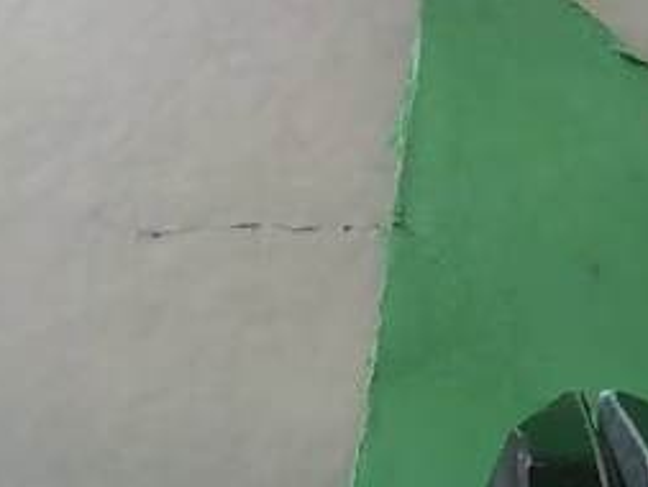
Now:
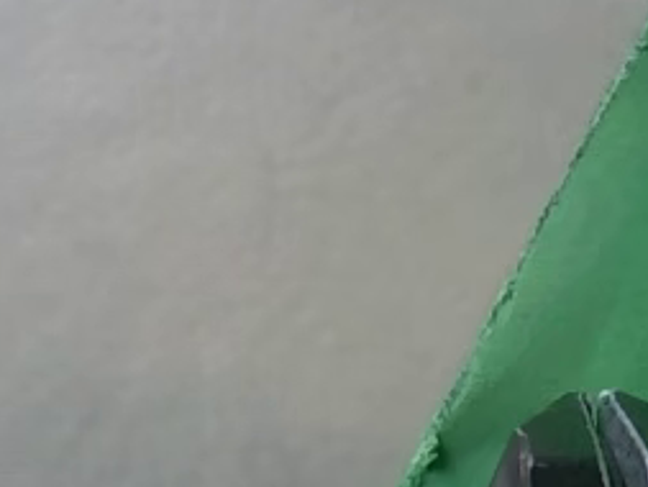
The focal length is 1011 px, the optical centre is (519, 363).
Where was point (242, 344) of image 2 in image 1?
out of view
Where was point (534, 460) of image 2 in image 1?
on the gripper
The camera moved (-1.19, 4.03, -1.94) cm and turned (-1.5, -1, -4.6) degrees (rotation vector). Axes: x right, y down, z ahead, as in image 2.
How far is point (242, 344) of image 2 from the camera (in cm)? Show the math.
In image 1: out of view, so can't triangulate
Estimated depth ≈ 11.0 cm
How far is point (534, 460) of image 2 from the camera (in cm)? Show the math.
In image 1: it moves with the camera, so can't triangulate
Estimated depth ≈ 7.8 cm
